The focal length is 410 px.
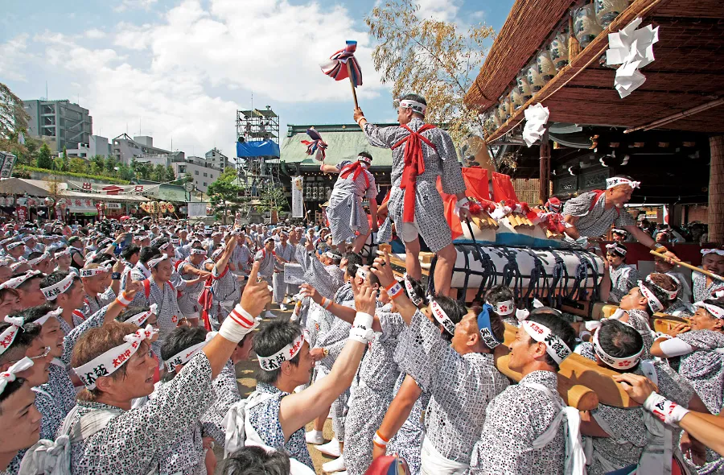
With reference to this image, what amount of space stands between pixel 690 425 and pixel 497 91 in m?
7.05

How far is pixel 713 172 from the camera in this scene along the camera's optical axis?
22.0ft

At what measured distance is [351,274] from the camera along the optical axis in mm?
3902

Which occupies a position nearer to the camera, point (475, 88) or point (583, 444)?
point (583, 444)

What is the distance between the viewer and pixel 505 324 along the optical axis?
2854 millimetres

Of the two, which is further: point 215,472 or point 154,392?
point 215,472

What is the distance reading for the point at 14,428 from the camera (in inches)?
62.0

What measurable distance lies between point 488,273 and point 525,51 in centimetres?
389

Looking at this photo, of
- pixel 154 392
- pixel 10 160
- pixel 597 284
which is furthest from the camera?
pixel 10 160

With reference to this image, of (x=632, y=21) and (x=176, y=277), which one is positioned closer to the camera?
(x=632, y=21)

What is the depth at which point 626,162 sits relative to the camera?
373 inches

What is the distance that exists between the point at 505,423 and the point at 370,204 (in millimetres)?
4160

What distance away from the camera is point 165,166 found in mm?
77375

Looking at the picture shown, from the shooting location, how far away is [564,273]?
4273mm

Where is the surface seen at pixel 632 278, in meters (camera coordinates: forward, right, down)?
(5.47, 3.60, 0.54)

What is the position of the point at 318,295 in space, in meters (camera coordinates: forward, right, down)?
(3.19, -0.33, 0.45)

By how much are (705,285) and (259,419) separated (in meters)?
5.40

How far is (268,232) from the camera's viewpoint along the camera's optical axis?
17.1 m

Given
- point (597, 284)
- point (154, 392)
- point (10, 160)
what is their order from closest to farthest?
point (154, 392)
point (597, 284)
point (10, 160)

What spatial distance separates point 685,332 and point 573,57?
2948 millimetres

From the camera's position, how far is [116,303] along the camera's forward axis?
331 cm

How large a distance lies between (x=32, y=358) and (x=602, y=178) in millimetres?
10870

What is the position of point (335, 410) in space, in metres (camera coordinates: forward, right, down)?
(3.88, -0.25, 1.63)
